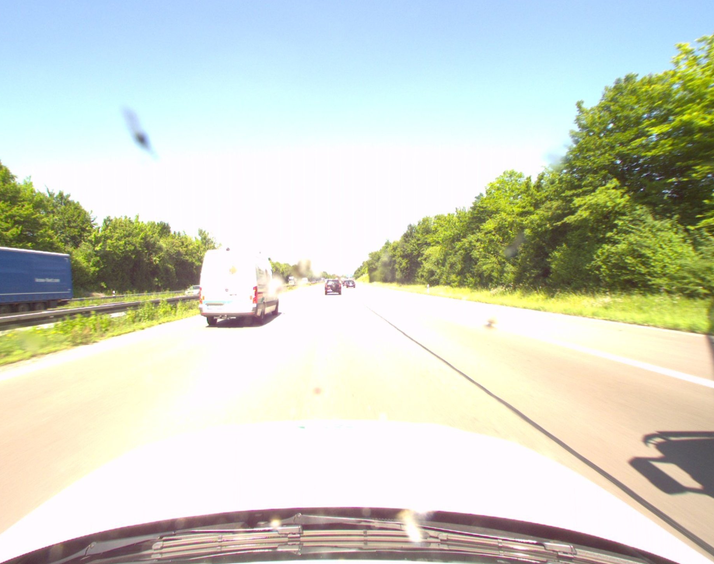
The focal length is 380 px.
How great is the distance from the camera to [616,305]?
1802 centimetres

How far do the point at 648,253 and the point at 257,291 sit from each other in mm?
16433

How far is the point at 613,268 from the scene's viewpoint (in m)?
19.4

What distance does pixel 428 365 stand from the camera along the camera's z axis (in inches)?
269

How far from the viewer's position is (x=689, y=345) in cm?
901

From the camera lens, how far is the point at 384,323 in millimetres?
13400

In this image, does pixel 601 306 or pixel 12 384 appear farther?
pixel 601 306

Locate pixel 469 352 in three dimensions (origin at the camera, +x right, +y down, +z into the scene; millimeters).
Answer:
(2237, 1432, 7998)

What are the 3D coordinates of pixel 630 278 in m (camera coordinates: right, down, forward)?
(12.33, -0.18, 18.56)

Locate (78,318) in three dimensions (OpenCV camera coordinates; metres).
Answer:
(-7.86, 1.01, 9.89)

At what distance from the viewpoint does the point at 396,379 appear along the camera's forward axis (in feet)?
19.5

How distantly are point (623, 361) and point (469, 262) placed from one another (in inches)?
1260

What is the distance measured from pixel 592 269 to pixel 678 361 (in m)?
15.2

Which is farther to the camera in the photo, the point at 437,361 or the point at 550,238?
the point at 550,238

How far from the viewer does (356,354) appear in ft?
25.4

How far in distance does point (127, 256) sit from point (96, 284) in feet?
19.9

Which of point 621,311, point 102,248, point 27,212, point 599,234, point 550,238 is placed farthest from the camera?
point 102,248

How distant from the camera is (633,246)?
18.2 meters

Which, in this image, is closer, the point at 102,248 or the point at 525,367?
the point at 525,367

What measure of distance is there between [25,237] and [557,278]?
4648cm

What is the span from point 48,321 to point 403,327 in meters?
10.0

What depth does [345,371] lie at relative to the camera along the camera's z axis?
6.32m

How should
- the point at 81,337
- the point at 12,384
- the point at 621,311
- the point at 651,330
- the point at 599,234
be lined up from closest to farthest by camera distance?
the point at 12,384, the point at 81,337, the point at 651,330, the point at 621,311, the point at 599,234
